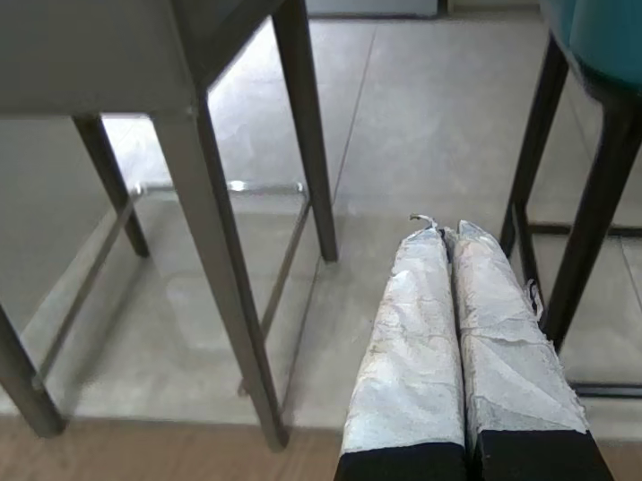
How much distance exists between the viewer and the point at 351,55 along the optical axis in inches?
77.62

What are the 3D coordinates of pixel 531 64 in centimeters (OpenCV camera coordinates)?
(66.1, -55.0, 180.1)

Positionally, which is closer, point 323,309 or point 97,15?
point 97,15

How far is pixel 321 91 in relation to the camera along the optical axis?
1.795 meters

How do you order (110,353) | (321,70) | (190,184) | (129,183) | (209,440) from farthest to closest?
1. (321,70)
2. (129,183)
3. (110,353)
4. (209,440)
5. (190,184)

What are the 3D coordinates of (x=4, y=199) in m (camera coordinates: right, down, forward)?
(-0.536, -0.068, 1.084)

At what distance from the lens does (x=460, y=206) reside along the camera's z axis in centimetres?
128.3

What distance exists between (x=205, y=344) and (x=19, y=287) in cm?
35.5

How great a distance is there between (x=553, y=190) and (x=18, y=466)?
1138mm

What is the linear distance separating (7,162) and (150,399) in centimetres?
48.7

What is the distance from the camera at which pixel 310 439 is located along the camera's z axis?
869 mm

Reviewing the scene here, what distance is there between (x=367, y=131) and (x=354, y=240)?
0.456 meters

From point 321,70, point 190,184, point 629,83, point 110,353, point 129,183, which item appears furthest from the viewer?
point 321,70

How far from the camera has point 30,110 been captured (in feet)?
1.809

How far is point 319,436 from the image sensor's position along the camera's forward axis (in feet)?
2.862

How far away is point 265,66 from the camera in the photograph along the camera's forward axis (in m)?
1.944

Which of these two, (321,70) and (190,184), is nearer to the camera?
(190,184)

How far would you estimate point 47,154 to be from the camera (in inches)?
47.40

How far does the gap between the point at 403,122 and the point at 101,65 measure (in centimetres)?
118.1

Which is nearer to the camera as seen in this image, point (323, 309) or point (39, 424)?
point (39, 424)

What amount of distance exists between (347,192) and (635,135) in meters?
0.884

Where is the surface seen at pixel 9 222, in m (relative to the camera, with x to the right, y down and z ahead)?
(-0.534, -0.028, 1.091)

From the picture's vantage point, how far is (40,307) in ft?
3.812
